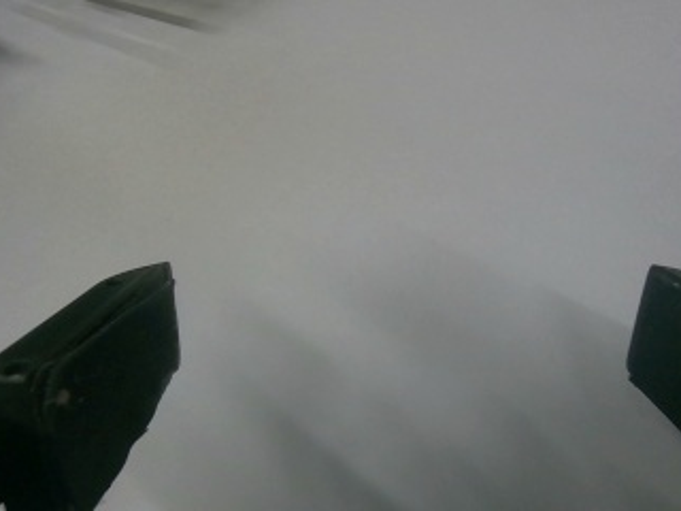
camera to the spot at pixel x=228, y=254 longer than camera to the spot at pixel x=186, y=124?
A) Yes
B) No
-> B
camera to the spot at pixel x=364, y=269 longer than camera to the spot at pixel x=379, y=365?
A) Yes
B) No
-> A
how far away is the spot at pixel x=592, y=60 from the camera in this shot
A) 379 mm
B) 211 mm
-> B
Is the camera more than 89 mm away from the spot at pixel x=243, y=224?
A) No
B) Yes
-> B
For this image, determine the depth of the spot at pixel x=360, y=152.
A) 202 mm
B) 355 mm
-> A
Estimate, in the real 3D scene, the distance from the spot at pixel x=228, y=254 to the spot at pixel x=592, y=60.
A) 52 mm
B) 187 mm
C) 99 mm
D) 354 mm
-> B
